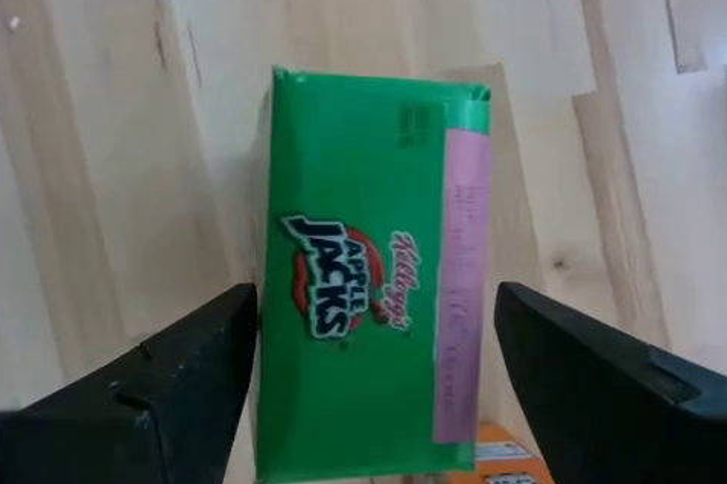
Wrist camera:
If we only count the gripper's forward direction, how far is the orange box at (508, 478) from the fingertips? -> 3.7 cm
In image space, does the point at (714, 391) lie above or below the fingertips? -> below
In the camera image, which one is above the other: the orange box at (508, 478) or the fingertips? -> the fingertips
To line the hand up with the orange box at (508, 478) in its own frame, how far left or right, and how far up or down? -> 4.9 cm right and 8.8 cm down
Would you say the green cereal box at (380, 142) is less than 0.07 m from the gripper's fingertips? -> yep
